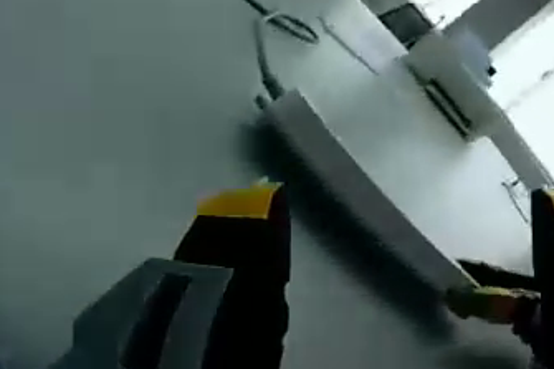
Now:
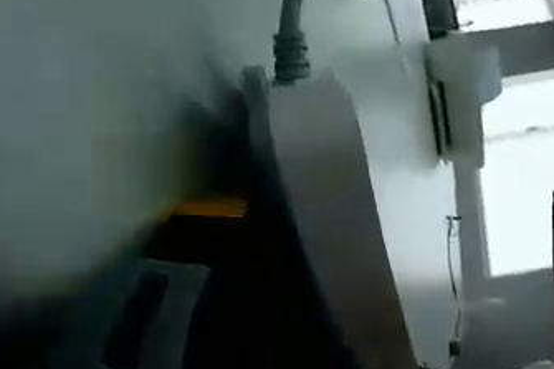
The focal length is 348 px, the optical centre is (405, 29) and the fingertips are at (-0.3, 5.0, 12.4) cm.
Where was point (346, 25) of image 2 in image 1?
[316, 85]
